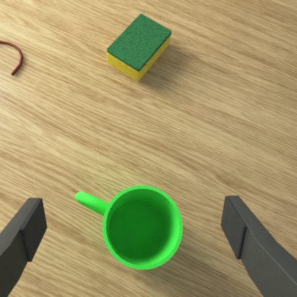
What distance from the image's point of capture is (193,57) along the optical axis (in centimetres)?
38.8

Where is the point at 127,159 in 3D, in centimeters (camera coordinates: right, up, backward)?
(-2.7, -1.5, -32.0)

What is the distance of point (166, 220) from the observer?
273mm

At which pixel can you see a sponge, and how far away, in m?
(138, 47), 0.347 m

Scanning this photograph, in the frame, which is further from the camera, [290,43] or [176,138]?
[290,43]

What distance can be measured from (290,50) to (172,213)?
0.35 metres

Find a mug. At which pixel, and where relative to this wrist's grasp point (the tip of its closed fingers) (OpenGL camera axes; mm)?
[138, 225], offset (-5, -62, -184)

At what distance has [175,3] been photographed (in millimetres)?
423

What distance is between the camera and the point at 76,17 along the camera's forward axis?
38.9cm

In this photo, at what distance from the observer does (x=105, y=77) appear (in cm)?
35.8

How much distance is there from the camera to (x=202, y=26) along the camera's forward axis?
412 millimetres

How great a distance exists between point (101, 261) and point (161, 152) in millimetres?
149

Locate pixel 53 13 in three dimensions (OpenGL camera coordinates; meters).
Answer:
(-0.149, 0.212, -0.387)

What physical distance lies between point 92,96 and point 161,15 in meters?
0.19

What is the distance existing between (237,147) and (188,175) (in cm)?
8.2

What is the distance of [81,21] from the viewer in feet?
1.27

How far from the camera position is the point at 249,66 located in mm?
395
